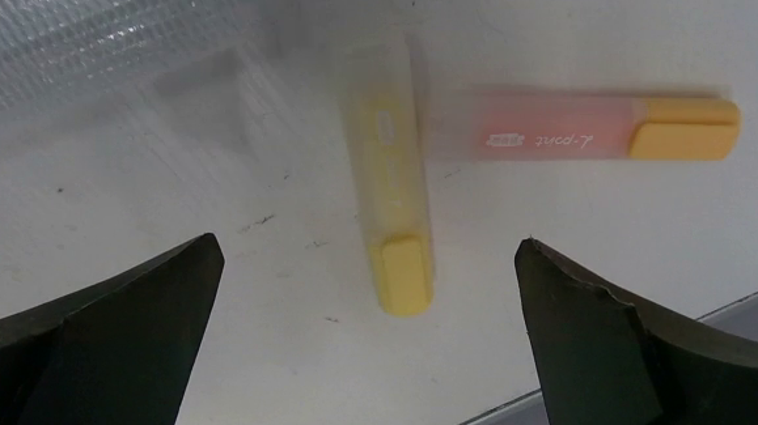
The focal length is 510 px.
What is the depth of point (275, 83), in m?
0.16
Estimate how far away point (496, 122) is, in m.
0.18
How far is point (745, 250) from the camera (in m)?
0.25
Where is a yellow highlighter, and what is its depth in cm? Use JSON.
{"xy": [376, 75], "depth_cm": 16.5}
